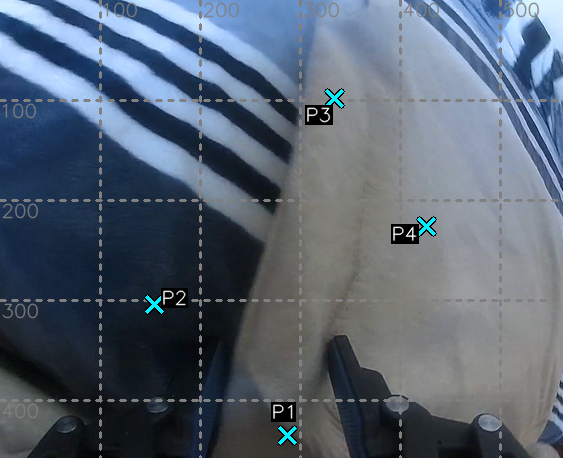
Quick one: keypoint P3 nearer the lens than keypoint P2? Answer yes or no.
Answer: no
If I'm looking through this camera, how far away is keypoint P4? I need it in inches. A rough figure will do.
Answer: 6
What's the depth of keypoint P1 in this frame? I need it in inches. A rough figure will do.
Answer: 4
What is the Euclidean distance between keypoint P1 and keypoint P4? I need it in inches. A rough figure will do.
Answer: 5
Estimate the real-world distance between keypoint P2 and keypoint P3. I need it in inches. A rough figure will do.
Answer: 5
